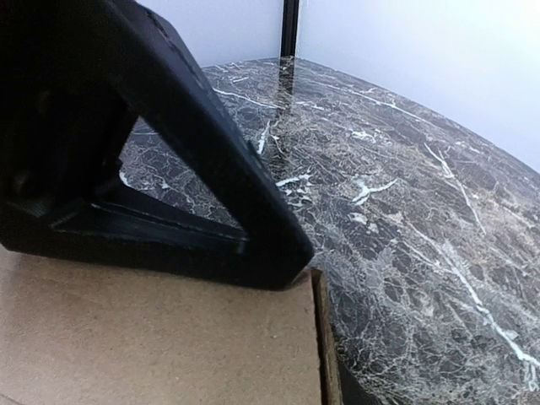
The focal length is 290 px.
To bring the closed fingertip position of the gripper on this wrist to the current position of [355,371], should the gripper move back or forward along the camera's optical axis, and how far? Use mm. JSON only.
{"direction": "forward", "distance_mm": 39}

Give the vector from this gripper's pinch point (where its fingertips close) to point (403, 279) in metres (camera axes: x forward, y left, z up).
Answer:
(0.086, -0.098, -0.001)

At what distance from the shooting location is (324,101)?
0.427 metres

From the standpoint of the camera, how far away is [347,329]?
0.153 metres

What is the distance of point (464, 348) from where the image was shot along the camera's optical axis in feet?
0.448

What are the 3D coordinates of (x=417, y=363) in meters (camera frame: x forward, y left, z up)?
(0.133, -0.090, -0.092)

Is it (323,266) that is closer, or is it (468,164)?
(323,266)

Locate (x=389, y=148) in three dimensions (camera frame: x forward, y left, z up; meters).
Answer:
(0.323, -0.154, 0.067)

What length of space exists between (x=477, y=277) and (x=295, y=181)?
17.8 centimetres

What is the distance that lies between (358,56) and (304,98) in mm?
270

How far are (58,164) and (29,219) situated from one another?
0.049ft

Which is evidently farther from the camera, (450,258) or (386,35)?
(386,35)

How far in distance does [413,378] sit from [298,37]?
0.787 metres

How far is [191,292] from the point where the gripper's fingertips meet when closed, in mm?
43

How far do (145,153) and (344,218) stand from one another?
0.694 feet

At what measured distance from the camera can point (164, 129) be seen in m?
0.048

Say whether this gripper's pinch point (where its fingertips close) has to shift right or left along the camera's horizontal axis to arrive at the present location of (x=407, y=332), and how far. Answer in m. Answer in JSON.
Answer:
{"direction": "right", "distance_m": 0.089}

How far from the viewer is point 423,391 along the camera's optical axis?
0.119 metres

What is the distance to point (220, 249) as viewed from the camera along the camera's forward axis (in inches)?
2.56

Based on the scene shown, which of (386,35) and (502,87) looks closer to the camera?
(502,87)

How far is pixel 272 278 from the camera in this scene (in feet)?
0.224

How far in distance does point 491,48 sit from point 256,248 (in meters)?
0.558

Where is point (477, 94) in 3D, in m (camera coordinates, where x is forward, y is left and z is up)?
(0.397, -0.389, 0.197)

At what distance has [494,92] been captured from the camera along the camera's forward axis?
36.7 centimetres

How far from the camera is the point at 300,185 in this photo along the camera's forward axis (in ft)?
0.840

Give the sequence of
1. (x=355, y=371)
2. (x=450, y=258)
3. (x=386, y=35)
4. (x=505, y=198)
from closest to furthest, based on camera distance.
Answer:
1. (x=355, y=371)
2. (x=450, y=258)
3. (x=505, y=198)
4. (x=386, y=35)

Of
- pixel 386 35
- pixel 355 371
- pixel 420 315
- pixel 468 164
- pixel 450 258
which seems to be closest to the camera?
pixel 355 371
